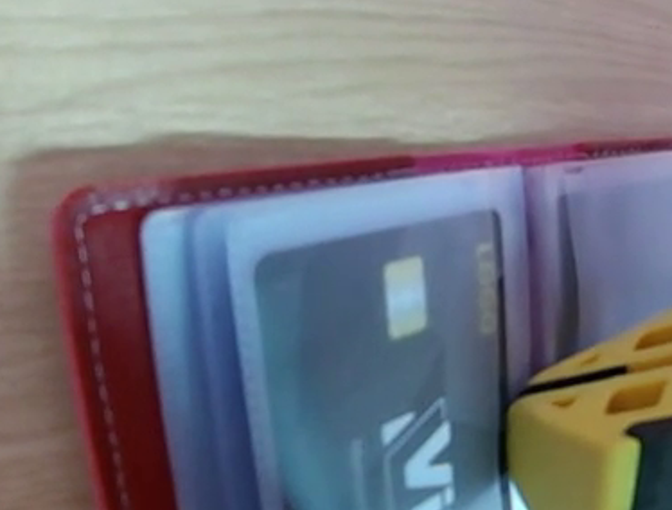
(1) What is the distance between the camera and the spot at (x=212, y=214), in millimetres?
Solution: 94 millimetres
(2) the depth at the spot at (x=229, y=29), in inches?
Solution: 4.2 inches
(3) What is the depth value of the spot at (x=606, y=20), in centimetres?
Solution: 15.3 centimetres
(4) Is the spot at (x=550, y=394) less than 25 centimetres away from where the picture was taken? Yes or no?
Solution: yes
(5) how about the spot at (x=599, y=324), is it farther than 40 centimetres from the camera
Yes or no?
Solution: no
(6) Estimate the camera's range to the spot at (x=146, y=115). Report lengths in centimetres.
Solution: 10.1 centimetres
